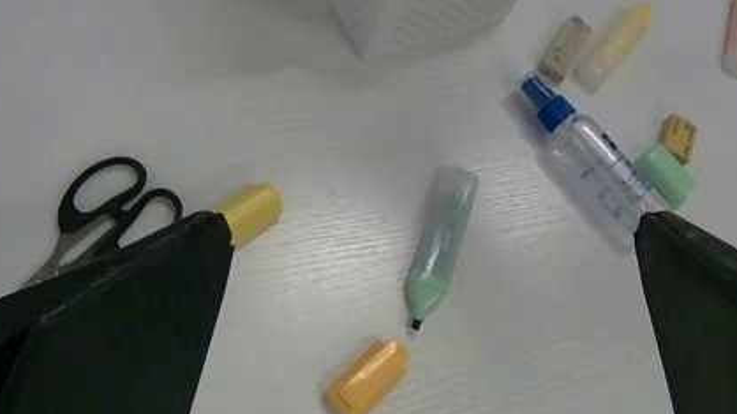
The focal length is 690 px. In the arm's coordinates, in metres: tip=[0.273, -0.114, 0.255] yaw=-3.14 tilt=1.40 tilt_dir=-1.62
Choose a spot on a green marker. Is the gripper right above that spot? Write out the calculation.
Green marker: pixel (455, 187)
Going straight down, the gripper lands at: (310, 401)
Offset right in the picture: about 0.074 m
Offset up in the picture: about 0.127 m
Picture right, in the arm's axes = (cos(yaw), sin(yaw)) = (cos(-3.14), sin(-3.14)) = (-1.000, -0.002)
Picture up, in the arm's axes = (-sin(yaw), cos(yaw)) = (0.002, -1.000)
Move = offset right * picture right + offset up * picture up = 0.074 * (-1.000, -0.002) + 0.127 * (0.002, -1.000) = (-0.074, -0.127) m
Target = tip + move = (0.273, -0.114) + (-0.074, -0.127) = (0.199, -0.241) m
Length of the move = sqrt((-0.074)^2 + (-0.127)^2) = 0.147 m
Lined up (within 0.02 m)? 0.147 >= 0.02, so no
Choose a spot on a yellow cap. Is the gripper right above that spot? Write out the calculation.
Yellow cap: pixel (254, 210)
Going straight down, the gripper lands at: (310, 401)
Offset right in the picture: about -0.041 m
Offset up in the picture: about 0.093 m
Picture right, in the arm's axes = (cos(yaw), sin(yaw)) = (cos(-3.14), sin(-3.14)) = (-1.000, -0.002)
Picture up, in the arm's axes = (-sin(yaw), cos(yaw)) = (0.002, -1.000)
Move = offset right * picture right + offset up * picture up = -0.041 * (-1.000, -0.002) + 0.093 * (0.002, -1.000) = (0.041, -0.093) m
Target = tip + move = (0.273, -0.114) + (0.041, -0.093) = (0.314, -0.207) m
Length of the move = sqrt(0.041^2 + (-0.093)^2) = 0.102 m
Lined up (within 0.02 m)? 0.102 >= 0.02, so no
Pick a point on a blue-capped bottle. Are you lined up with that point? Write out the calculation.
Blue-capped bottle: pixel (588, 157)
Going straight down, the gripper lands at: (310, 401)
Offset right in the picture: about 0.160 m
Offset up in the picture: about 0.155 m
Picture right, in the arm's axes = (cos(yaw), sin(yaw)) = (cos(-3.14), sin(-3.14)) = (-1.000, -0.002)
Picture up, in the arm's axes = (-sin(yaw), cos(yaw)) = (0.002, -1.000)
Move = offset right * picture right + offset up * picture up = 0.160 * (-1.000, -0.002) + 0.155 * (0.002, -1.000) = (-0.160, -0.155) m
Target = tip + move = (0.273, -0.114) + (-0.160, -0.155) = (0.113, -0.269) m
Length of the move = sqrt((-0.160)^2 + (-0.155)^2) = 0.223 m
Lined up (within 0.02 m)? 0.223 >= 0.02, so no
